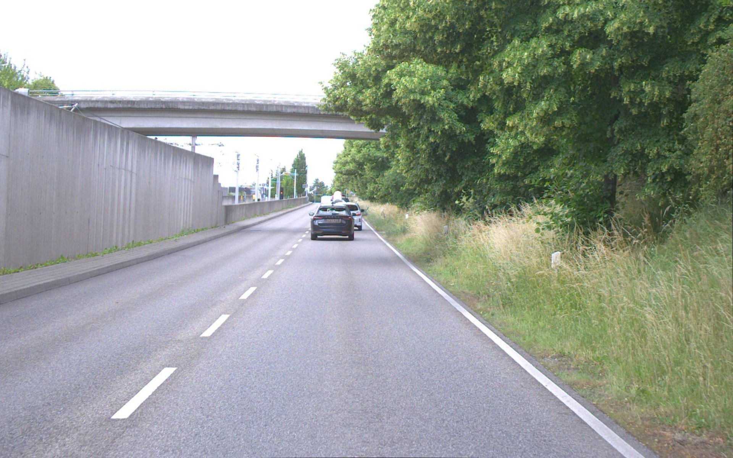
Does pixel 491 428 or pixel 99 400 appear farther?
pixel 99 400

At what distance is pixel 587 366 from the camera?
41.9 ft

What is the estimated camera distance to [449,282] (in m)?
26.3

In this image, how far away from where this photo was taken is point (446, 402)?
1048cm

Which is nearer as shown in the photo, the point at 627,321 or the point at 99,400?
the point at 99,400

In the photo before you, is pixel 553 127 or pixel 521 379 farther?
pixel 553 127

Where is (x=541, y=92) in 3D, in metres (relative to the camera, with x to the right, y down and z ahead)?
(2.68, -1.97, 19.77)

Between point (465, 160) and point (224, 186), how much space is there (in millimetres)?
28378

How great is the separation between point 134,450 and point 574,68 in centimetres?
1510

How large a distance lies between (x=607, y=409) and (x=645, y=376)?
1.69 m

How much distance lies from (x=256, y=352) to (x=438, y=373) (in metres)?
2.42

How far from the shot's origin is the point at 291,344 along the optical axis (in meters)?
14.7

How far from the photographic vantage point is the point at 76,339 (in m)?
14.9

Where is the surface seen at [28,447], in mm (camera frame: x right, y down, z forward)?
(-2167, 1431, 8459)

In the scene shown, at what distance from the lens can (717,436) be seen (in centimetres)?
899

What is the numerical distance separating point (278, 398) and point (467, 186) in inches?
1076

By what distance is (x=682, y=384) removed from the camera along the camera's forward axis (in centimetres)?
1123

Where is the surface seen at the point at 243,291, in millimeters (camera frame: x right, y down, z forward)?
(-2137, 1181, 23168)

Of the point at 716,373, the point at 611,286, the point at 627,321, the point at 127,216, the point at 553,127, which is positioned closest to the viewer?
the point at 716,373

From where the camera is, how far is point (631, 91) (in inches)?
765

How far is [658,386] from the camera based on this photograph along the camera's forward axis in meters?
11.3

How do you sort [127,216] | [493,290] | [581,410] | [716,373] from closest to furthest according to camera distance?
[581,410], [716,373], [493,290], [127,216]

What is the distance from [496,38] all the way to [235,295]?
6109 mm
